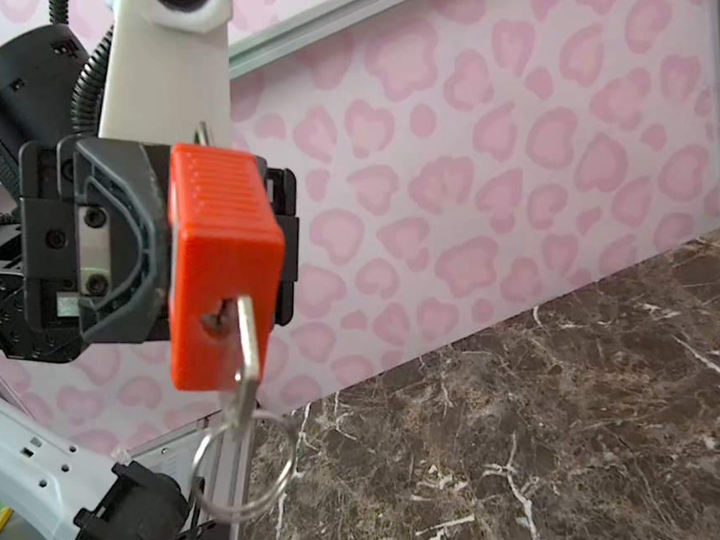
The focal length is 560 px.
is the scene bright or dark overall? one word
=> Bright
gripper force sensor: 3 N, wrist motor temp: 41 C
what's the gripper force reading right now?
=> The gripper force reads 3 N.
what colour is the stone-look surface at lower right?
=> Dark brown with whitish veins
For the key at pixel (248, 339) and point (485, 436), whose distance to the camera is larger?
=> point (485, 436)
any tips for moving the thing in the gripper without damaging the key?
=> Keep a firm grip on the block's body and don't let the key or its ring knock or snag on anything.
